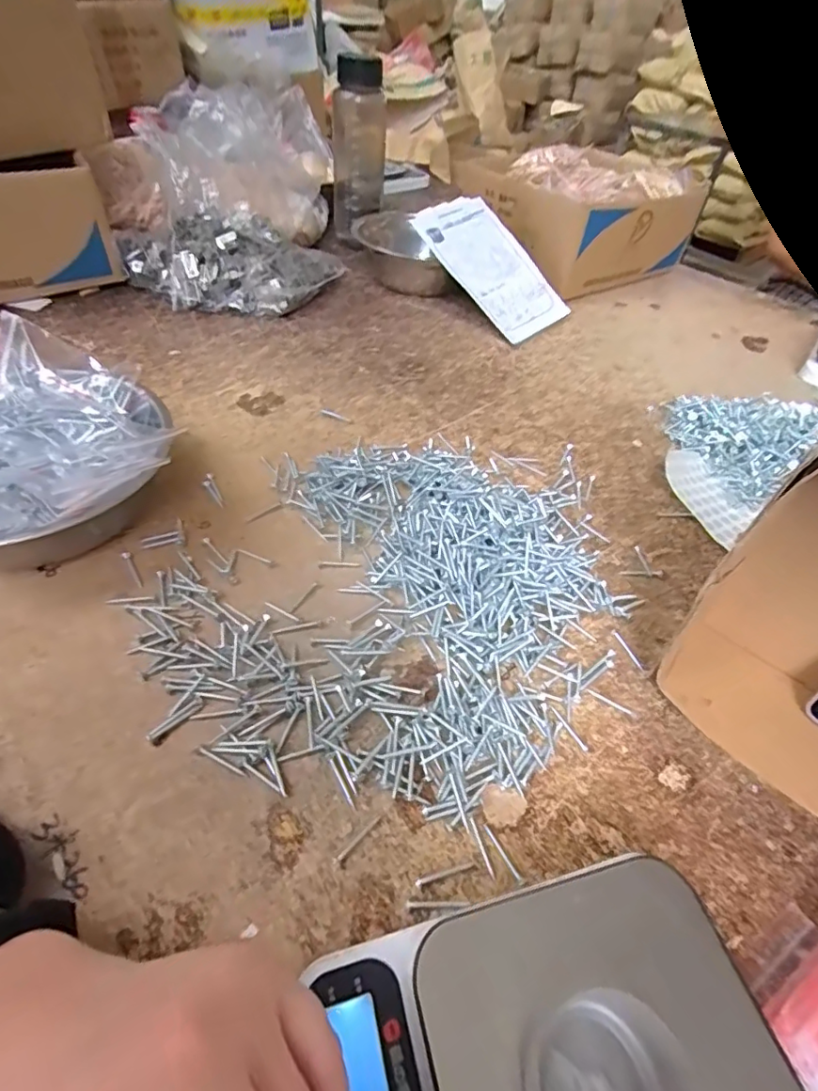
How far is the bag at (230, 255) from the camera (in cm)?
70.3
